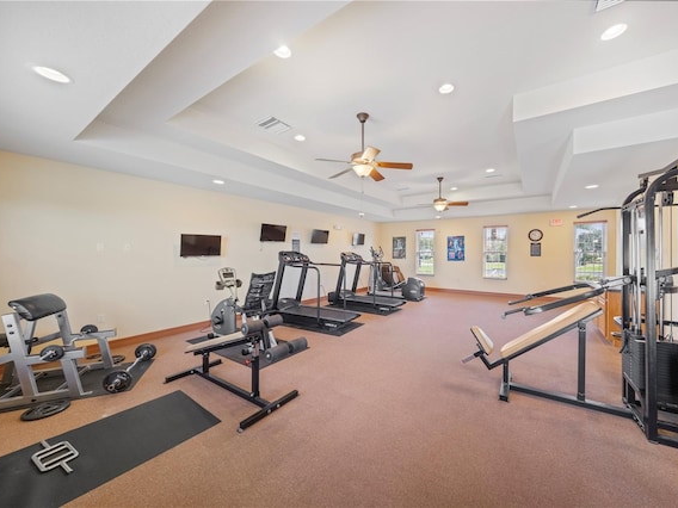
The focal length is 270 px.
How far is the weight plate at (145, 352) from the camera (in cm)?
335.0
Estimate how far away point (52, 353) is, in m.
2.484
